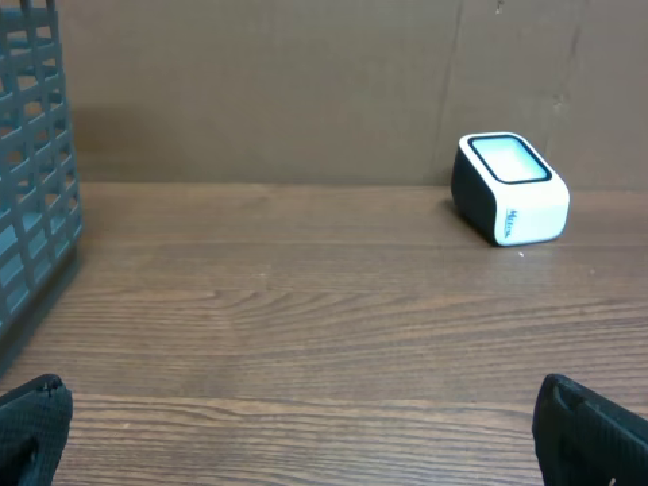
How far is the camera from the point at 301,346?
339 mm

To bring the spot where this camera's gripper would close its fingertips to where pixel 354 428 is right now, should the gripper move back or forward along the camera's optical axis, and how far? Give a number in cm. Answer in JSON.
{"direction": "forward", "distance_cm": 18.4}

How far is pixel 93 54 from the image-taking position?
0.544 metres

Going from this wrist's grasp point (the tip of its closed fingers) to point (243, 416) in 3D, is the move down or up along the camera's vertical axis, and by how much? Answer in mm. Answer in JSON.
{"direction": "down", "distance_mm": 79}

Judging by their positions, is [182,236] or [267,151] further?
[267,151]

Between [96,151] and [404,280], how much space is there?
476mm

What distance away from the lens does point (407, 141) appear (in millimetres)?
602

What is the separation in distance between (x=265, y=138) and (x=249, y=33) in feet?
0.438

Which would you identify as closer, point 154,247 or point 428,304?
point 428,304

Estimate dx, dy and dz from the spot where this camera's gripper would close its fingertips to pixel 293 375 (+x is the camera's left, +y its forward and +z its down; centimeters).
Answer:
(1.5, 21.8, 6.1)

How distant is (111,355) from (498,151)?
44.1 cm

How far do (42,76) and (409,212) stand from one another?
0.401m

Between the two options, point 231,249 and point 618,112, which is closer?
point 231,249

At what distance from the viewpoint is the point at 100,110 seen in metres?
0.580

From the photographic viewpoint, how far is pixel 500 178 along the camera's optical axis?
472 millimetres

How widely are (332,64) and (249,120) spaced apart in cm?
13.2

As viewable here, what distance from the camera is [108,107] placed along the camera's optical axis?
579 millimetres

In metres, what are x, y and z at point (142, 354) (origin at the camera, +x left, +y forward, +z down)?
(0.138, 0.324, 0.085)

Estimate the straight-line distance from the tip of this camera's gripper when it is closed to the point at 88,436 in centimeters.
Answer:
23.4

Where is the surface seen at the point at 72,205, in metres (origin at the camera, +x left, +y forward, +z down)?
(0.227, 0.379, -0.033)

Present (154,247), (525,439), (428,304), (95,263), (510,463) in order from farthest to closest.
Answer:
(154,247) → (95,263) → (428,304) → (510,463) → (525,439)

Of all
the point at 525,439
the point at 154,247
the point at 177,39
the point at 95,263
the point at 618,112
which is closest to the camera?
the point at 525,439

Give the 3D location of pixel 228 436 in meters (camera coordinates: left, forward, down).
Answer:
(0.059, 0.268, 0.121)

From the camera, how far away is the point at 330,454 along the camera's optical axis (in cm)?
26.3

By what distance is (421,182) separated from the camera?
2.071 ft

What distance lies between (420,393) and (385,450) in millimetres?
53

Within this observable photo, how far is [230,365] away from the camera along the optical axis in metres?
0.319
